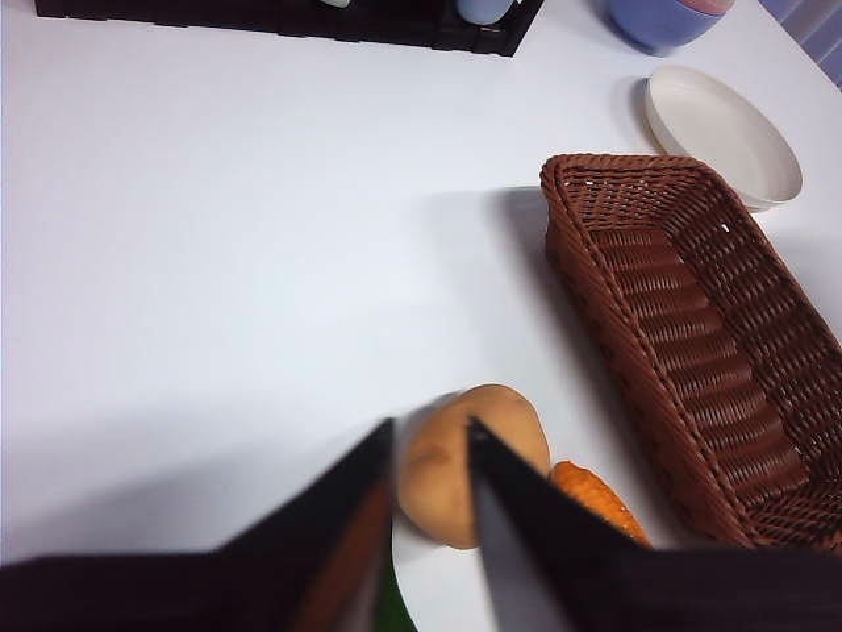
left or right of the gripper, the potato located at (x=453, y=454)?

right

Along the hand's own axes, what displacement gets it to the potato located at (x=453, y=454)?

0.4 in to the right, 3.4 in down, 4.9 in forward

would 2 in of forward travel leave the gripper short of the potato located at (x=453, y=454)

yes

